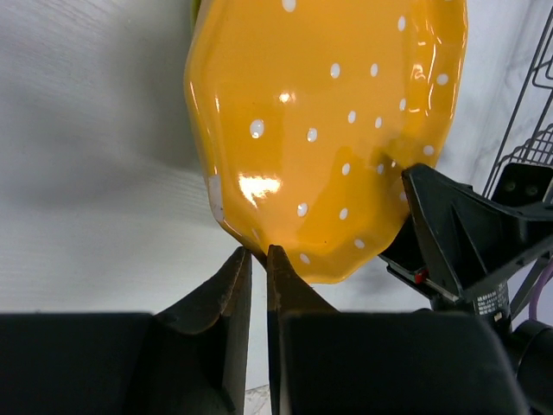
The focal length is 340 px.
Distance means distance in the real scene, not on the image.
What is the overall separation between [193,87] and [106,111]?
0.048 meters

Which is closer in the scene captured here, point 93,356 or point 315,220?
point 93,356

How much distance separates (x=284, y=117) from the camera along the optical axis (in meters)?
0.167

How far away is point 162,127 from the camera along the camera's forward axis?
16.2cm

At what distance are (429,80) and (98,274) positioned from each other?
22.6 cm

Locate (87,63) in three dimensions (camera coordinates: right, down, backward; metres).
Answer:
(-0.073, -0.059, -0.132)

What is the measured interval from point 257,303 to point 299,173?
14.1 centimetres

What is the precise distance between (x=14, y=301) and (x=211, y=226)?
4.16 inches

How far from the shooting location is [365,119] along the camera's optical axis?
19.6cm

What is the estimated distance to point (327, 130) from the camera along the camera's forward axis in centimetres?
18.4

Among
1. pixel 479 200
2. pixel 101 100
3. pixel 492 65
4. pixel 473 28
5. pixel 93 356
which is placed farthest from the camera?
pixel 492 65

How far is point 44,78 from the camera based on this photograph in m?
0.126

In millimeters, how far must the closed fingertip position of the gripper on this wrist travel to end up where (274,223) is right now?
32

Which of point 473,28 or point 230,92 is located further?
point 473,28

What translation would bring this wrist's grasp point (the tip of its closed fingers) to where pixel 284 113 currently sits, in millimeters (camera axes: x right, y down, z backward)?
(11, -66, -17)

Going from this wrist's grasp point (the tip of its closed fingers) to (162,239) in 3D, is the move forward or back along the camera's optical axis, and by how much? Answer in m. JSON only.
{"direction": "forward", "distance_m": 0.045}

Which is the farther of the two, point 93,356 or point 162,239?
point 162,239

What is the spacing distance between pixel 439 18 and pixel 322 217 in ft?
0.438

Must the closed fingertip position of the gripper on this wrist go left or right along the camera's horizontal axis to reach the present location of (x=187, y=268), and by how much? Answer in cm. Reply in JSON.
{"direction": "left", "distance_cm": 4.9}

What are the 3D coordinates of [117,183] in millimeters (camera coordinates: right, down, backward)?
(-75, -14, -163)

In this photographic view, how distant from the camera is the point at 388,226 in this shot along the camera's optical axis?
0.229 meters

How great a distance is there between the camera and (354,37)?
172 millimetres

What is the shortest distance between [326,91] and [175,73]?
0.247ft

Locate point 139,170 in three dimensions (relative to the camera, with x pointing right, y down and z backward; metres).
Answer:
(-0.066, -0.021, -0.166)

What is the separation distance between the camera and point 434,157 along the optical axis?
8.96 inches

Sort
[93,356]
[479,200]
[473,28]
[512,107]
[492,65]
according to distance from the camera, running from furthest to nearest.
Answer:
[512,107] > [492,65] > [473,28] > [479,200] > [93,356]

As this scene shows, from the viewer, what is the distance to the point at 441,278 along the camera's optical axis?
0.198 meters
